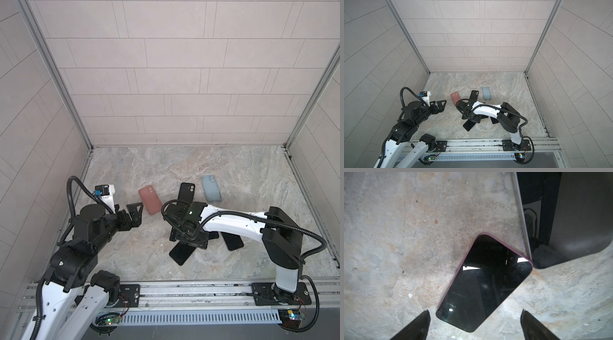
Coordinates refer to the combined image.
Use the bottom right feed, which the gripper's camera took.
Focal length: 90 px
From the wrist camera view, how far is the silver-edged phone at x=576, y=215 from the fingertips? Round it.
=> Estimated at 13 centimetres.
